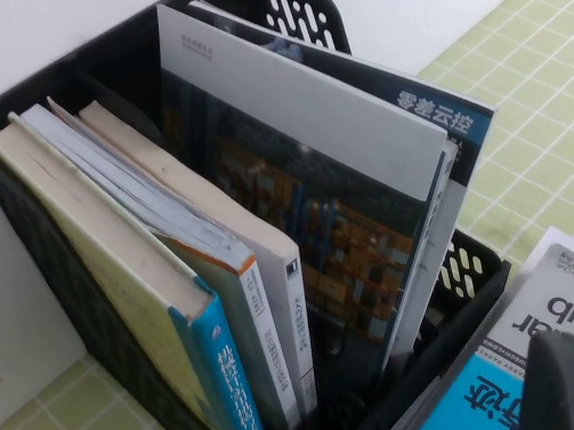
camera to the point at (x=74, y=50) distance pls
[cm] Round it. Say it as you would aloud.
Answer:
forty-four centimetres
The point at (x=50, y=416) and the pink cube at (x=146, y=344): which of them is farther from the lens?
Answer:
not in frame
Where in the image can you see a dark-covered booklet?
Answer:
(x=300, y=210)
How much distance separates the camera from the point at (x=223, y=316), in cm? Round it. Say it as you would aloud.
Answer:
thirty-four centimetres
